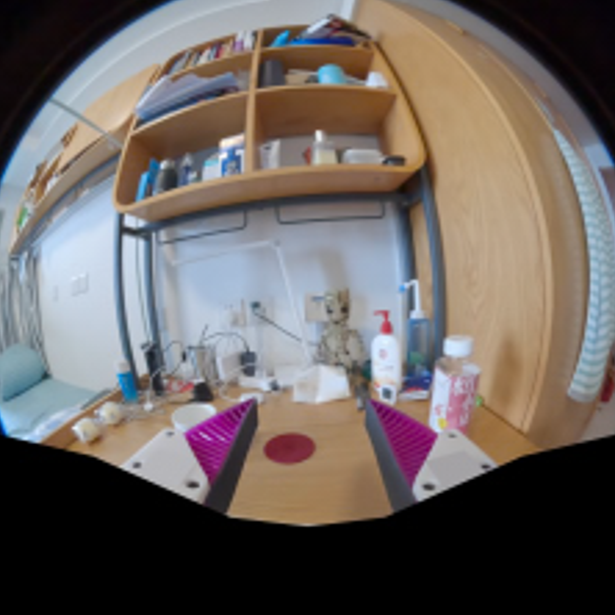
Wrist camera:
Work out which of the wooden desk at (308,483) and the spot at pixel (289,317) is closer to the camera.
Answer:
The wooden desk at (308,483).
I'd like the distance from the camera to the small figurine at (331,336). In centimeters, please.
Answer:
61.6 centimeters.
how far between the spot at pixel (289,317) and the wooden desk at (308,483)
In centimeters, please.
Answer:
51.1 centimeters.
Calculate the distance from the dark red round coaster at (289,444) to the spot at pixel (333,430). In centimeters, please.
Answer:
8.9 centimeters.
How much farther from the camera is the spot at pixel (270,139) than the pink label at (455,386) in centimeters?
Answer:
44.2 centimeters.
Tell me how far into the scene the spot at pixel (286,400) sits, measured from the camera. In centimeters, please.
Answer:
54.9 centimeters.
